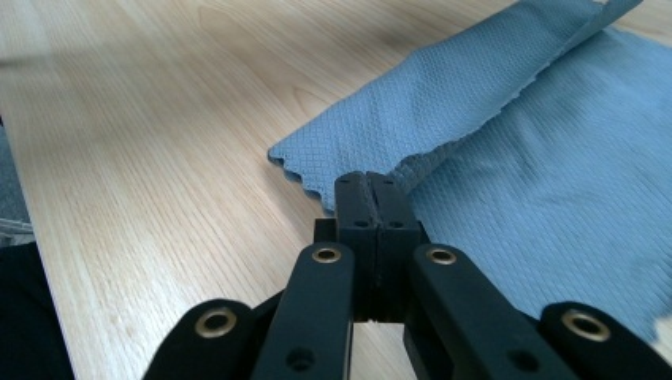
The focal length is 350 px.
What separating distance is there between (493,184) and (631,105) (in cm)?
11.0

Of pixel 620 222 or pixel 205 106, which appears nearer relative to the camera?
pixel 620 222

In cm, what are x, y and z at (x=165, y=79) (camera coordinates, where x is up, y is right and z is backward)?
(6.6, -10.2, -20.6)

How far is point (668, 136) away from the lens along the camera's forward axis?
171mm

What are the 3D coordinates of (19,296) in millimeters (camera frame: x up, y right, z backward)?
(-62, -182, -198)

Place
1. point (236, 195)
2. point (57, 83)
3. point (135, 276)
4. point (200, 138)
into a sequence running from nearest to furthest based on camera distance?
1. point (135, 276)
2. point (236, 195)
3. point (200, 138)
4. point (57, 83)

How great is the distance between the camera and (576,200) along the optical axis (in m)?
0.14

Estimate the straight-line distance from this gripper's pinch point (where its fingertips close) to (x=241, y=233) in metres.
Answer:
0.06

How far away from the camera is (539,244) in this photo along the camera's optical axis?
127mm

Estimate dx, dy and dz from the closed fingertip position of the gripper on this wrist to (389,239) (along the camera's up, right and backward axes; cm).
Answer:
(-0.4, 0.3, 3.8)

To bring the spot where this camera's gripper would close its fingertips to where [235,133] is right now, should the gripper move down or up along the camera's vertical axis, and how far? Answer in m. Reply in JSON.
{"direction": "up", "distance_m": 0.035}

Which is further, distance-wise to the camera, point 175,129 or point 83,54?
point 83,54

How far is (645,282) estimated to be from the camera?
12.7 cm

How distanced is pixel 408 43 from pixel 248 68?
0.10m

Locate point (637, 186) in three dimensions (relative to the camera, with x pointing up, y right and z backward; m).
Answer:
(0.002, 0.135, -0.153)

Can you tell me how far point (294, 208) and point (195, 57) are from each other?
0.448ft

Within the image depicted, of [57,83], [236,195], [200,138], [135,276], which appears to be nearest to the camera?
[135,276]

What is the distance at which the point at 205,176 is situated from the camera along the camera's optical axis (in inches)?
6.33

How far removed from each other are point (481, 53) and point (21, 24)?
31.6 cm

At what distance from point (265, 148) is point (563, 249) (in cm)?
13.7

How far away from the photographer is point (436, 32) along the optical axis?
233 mm

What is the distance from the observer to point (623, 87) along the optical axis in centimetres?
19.4

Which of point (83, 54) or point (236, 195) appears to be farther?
point (83, 54)

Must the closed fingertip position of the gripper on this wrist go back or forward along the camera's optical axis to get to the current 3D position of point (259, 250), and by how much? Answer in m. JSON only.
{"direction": "forward", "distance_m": 0.026}

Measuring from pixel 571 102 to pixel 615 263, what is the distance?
9.7 cm

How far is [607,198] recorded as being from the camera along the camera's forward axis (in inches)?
5.74

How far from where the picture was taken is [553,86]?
0.19 meters
